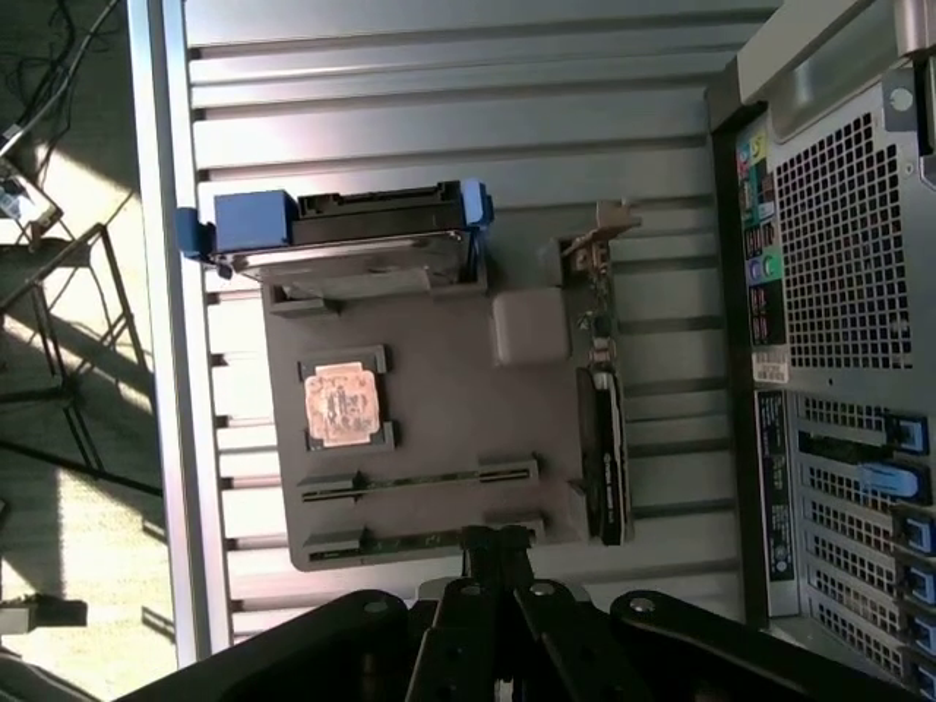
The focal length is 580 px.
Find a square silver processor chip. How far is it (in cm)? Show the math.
Location: (342, 405)
Edges: (338, 365), (346, 445)
Size in the image = √((346 - 338)² + (445 - 365)²) = 80 px
True size ≈ 4.9 cm
Depth = focal length · true size / size in the image = 580 · 4.9 / 80 = 35.5 cm
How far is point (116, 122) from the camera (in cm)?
119.6
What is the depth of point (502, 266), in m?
0.365
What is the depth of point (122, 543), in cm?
119.4
